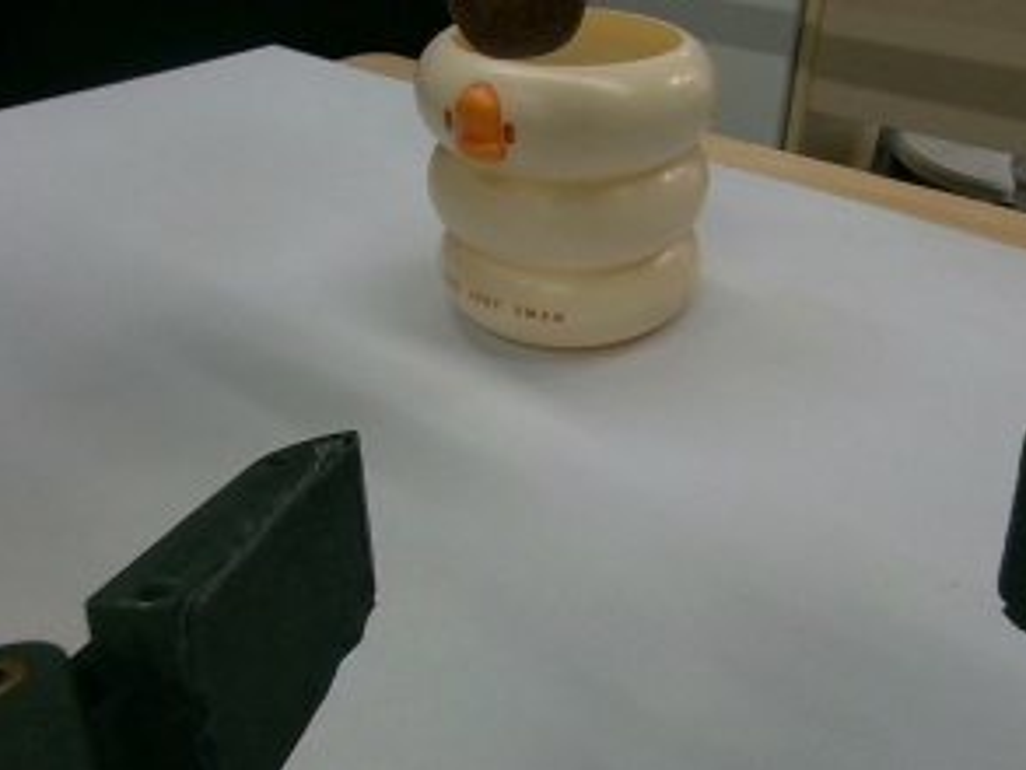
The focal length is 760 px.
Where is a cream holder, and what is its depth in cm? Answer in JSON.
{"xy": [569, 169], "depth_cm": 23.6}
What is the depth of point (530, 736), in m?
0.170
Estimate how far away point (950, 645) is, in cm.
19.1
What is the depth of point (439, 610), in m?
0.195
